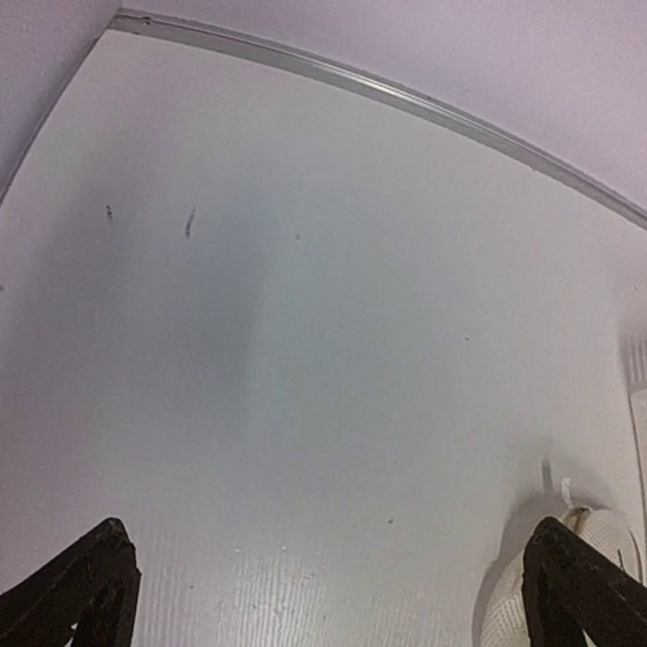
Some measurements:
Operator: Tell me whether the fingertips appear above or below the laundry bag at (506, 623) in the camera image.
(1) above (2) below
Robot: 1
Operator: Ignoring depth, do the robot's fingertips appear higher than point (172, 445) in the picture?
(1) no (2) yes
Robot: 1
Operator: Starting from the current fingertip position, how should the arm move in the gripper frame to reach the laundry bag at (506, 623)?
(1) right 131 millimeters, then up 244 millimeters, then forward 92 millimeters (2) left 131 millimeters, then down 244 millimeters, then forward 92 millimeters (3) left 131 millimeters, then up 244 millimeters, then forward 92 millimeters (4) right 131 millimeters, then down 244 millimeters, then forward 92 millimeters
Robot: 4
